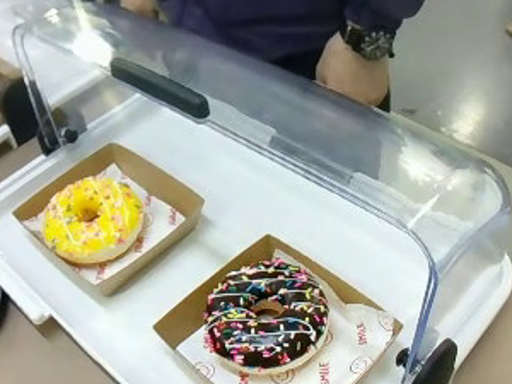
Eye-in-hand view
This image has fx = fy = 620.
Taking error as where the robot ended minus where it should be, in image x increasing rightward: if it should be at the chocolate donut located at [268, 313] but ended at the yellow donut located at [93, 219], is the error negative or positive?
negative
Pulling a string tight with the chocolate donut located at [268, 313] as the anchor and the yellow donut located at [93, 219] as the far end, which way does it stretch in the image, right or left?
left
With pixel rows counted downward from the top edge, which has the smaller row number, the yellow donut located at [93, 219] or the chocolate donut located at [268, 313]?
the yellow donut
